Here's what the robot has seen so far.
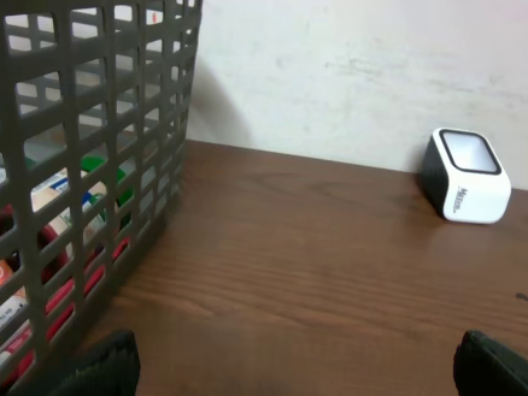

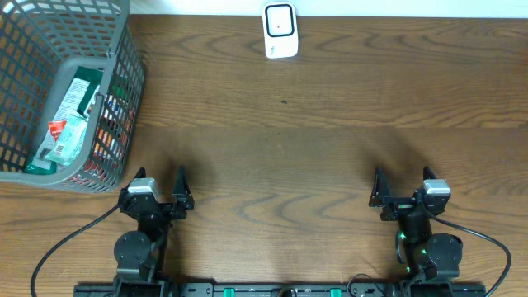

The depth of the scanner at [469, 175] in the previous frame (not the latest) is 0.487 meters.
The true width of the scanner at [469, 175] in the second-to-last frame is 0.131 meters.
